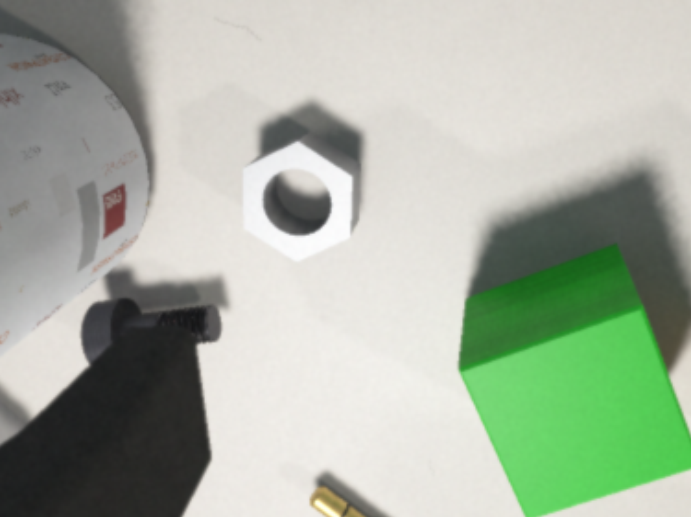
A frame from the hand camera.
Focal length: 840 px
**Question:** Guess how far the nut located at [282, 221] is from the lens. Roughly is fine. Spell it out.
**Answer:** twenty-one centimetres

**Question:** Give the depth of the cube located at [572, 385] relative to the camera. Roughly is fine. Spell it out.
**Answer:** eighteen centimetres

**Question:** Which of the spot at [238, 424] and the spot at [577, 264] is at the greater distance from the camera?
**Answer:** the spot at [238, 424]

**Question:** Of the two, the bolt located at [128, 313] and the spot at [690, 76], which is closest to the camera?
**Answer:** the spot at [690, 76]

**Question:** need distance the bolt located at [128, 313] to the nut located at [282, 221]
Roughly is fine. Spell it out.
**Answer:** five centimetres

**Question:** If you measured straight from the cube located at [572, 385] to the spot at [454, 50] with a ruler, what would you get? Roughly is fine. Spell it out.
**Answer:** eight centimetres

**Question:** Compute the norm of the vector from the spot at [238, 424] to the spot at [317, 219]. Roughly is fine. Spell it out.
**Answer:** seven centimetres

